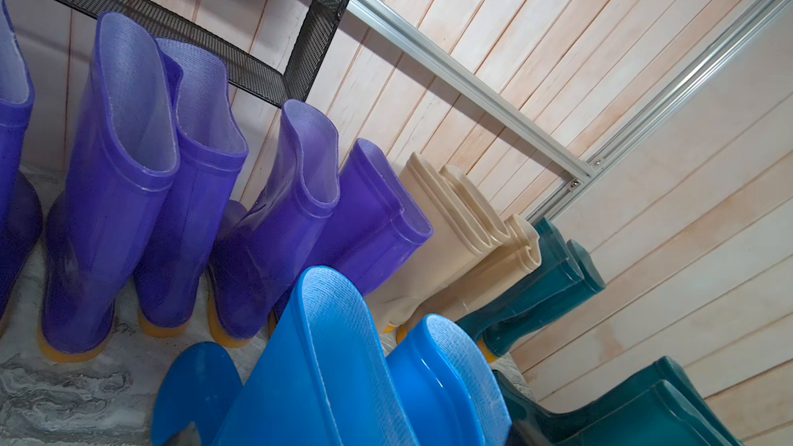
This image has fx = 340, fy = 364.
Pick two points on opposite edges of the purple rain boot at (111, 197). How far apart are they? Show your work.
Real size ≈ 28.3 cm
Opposite edges: (70, 362), (152, 37)
Size in the image = √((152 − 70)² + (362 − 37)²) = 335 px
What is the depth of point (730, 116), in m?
0.617
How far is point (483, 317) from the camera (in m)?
0.634
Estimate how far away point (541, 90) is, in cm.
62.4
